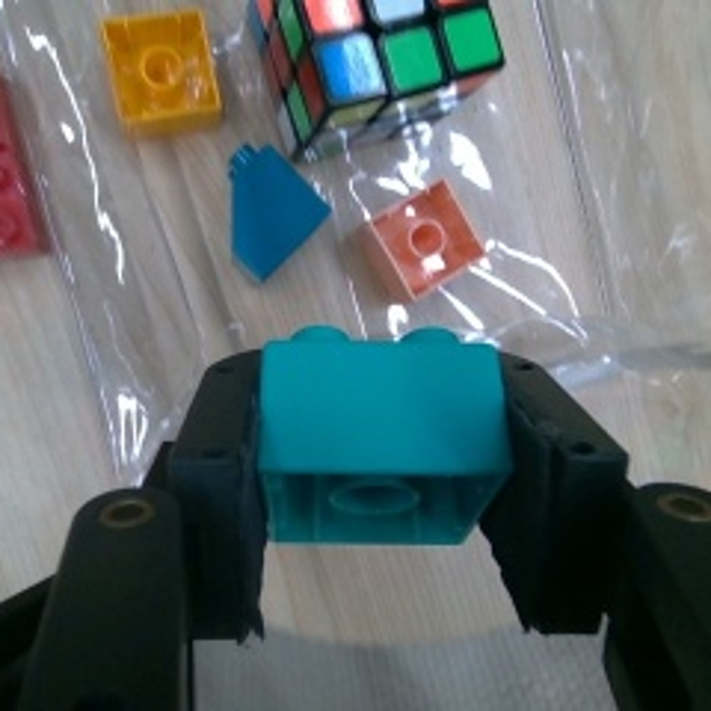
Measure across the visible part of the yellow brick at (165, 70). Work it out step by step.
Physical size ≈ 3.2 cm
Edges: (109, 82), (211, 62)
Size in the image = √((211 - 109)² + (82 - 62)²) = 104 px
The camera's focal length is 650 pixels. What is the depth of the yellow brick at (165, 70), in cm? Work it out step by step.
Depth = focal length · physical size / size in the image = 650 · 3.2 / 104 = 20.0 cm
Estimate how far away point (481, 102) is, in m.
0.24
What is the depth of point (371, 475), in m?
0.09
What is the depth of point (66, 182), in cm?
21.6
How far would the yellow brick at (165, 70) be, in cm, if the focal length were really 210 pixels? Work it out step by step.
Depth = focal length · physical size / size in the image = 210 · 3.2 / 104 = 6.5 cm
